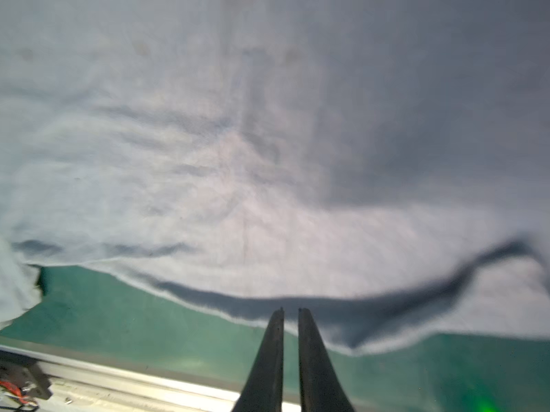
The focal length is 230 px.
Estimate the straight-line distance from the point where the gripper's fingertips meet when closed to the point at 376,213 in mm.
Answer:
69

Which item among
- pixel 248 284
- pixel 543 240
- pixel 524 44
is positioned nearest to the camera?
pixel 524 44

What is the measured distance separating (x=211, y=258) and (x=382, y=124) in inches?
5.05

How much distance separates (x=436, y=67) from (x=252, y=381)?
4.77 inches

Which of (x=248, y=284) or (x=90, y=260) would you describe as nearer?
(x=248, y=284)

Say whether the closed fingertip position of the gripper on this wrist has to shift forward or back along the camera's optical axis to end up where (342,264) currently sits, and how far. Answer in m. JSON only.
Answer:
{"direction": "forward", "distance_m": 0.043}

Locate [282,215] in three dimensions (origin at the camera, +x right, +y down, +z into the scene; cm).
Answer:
(0.5, 0.5, 13.4)

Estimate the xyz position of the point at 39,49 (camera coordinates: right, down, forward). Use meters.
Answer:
(-0.121, -0.076, 0.122)

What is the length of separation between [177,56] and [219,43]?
0.022m

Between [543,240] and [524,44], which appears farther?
[543,240]

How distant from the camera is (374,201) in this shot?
0.118m

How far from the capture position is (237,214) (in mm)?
140

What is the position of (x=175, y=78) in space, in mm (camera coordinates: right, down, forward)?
(-48, -59, 112)

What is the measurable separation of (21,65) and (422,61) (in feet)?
0.660

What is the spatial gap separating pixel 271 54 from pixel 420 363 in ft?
0.674

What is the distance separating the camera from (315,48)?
0.308 feet

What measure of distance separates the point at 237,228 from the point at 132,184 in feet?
0.229

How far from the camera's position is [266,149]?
0.388 feet

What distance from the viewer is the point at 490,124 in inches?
3.57

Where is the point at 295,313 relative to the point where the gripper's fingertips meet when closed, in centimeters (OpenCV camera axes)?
(1.1, 2.6, 7.1)

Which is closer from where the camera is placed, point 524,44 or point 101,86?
point 524,44

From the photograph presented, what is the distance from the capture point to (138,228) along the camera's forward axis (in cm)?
16.3

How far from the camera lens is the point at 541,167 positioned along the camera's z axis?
93 millimetres

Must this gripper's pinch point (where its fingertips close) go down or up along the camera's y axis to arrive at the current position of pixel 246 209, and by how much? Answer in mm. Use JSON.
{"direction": "up", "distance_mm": 44}

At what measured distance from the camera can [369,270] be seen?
0.137 m

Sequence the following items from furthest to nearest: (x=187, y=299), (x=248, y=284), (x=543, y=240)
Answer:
(x=187, y=299) → (x=248, y=284) → (x=543, y=240)

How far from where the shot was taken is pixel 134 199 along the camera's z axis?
152 mm
